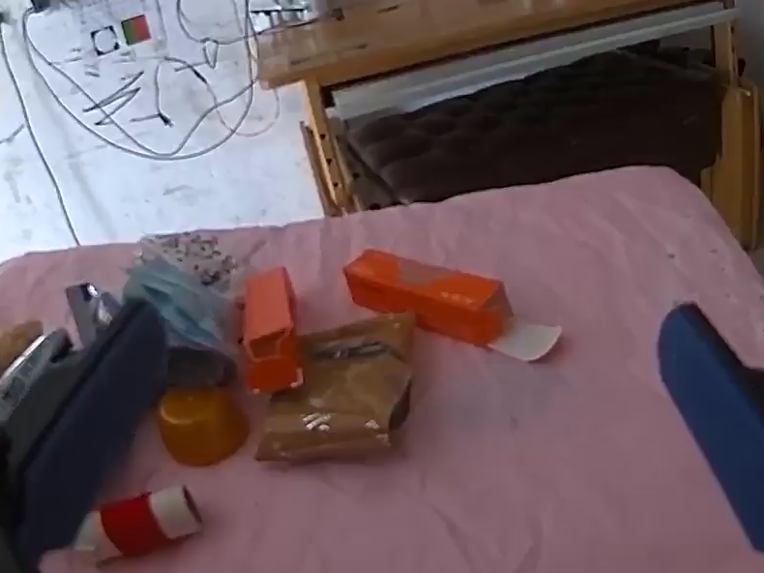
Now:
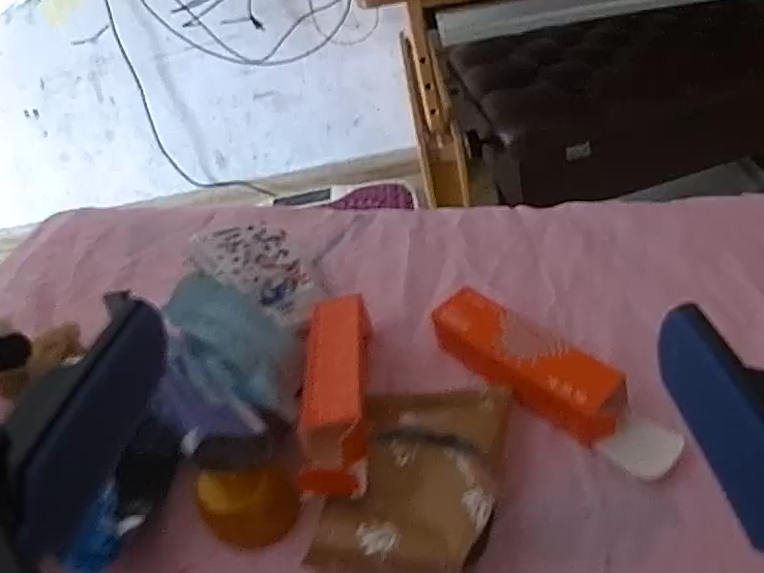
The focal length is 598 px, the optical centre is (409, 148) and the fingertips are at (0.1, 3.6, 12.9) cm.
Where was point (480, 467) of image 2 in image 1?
[394, 359]
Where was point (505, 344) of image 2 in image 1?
[404, 277]
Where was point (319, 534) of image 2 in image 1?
[267, 427]
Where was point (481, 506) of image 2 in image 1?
[398, 377]
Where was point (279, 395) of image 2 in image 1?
[224, 337]
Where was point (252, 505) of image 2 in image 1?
[207, 420]
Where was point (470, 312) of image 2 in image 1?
[374, 263]
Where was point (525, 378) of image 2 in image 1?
[422, 297]
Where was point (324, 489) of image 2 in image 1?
[268, 386]
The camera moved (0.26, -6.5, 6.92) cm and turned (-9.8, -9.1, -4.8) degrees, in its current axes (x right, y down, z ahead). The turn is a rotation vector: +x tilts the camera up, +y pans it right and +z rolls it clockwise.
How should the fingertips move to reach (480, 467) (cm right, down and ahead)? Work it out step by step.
Match in image 1: (394, 359)
Lens distortion: too large to triangulate
Estimated depth ~ 18.9 cm
Right of the camera ~ 2.5 cm
Down from the camera ~ 11.3 cm
From the fingertips = (right, down, depth) - fingertips = (2.5, 11.3, 18.9) - (0.1, 3.6, 12.9) = (2.4, 7.7, 6.0) cm
Between the fingers? no
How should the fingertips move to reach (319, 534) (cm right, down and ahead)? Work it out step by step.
Match in image 1: (267, 427)
Lens distortion: too large to triangulate
Estimated depth ~ 17.5 cm
Right of the camera ~ -3.1 cm
Down from the camera ~ 13.5 cm
From the fingertips = (right, down, depth) - fingertips = (-3.1, 13.5, 17.5) - (0.1, 3.6, 12.9) = (-3.2, 9.9, 4.6) cm
Between the fingers? no
